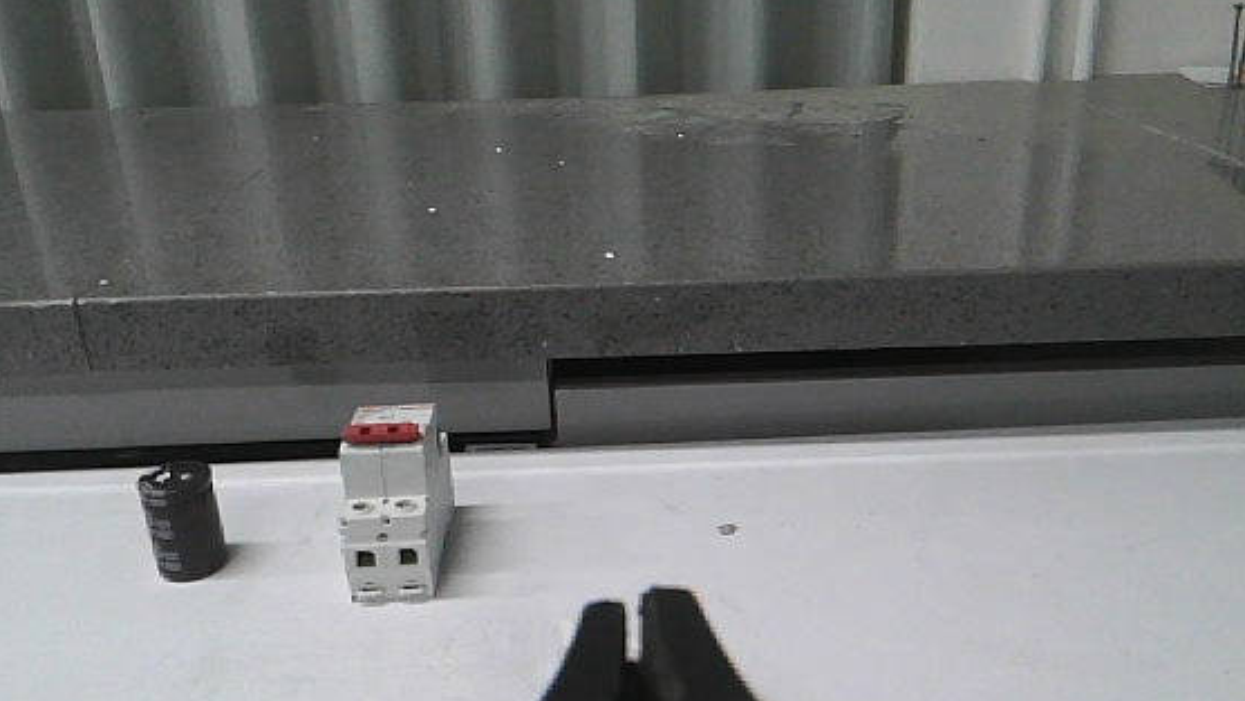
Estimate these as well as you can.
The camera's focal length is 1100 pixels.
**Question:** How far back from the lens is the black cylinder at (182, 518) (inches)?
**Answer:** 18.6in.

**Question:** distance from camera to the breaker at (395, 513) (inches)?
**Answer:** 17.9in.

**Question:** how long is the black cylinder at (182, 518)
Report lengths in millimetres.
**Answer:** 53mm.

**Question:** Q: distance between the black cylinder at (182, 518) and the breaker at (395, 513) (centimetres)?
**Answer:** 9.7cm.

